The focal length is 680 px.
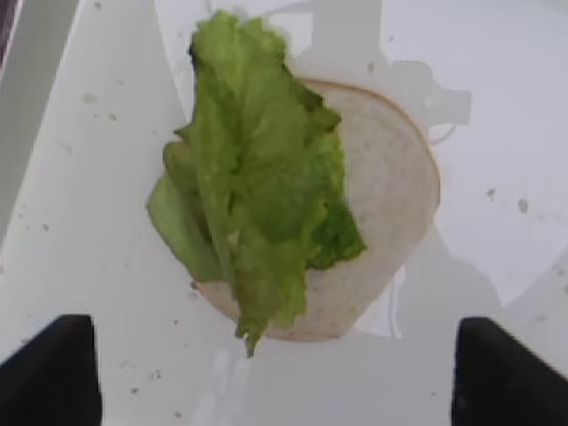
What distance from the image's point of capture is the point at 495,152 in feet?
0.743

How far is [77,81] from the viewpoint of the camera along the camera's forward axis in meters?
0.229

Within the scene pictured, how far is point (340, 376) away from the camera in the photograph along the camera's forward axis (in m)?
0.258

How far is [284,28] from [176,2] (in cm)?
3.6

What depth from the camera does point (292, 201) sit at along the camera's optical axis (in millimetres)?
196

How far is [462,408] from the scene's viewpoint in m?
0.116

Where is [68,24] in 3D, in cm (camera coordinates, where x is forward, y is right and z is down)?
(22.1, -7.0, -6.2)

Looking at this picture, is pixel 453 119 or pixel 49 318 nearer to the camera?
pixel 453 119

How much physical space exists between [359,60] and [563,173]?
7.7cm

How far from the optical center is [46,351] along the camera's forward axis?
0.102 m

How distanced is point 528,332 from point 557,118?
77 millimetres

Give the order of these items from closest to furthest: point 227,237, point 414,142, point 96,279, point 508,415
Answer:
point 508,415 < point 227,237 < point 414,142 < point 96,279

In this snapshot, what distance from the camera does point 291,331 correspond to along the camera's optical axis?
24.9 centimetres

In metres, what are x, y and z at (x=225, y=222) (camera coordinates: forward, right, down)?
(0.190, -0.016, 0.003)

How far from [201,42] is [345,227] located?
72mm

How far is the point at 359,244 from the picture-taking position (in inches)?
8.58

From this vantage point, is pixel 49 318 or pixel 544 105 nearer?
pixel 544 105

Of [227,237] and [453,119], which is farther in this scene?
[453,119]

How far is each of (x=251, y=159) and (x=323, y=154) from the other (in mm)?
23

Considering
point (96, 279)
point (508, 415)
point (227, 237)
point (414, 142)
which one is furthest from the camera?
point (96, 279)

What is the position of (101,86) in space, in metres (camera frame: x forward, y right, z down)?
(0.228, -0.061, -0.043)

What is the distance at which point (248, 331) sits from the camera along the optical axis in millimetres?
196

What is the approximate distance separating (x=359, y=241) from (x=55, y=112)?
11.2 centimetres
